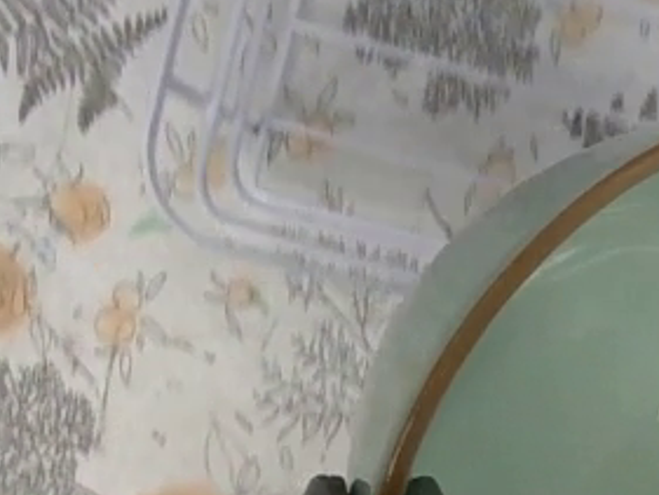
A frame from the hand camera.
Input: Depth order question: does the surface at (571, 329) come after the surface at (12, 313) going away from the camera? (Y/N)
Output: N
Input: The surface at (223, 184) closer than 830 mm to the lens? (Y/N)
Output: Y
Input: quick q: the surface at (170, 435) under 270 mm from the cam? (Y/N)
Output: N
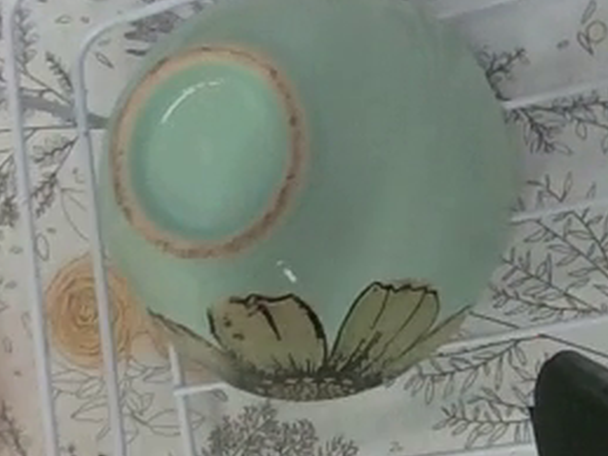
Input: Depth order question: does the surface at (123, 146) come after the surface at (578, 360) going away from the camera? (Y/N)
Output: Y
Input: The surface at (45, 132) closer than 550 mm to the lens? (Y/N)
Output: Y
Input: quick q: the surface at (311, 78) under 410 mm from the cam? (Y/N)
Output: Y
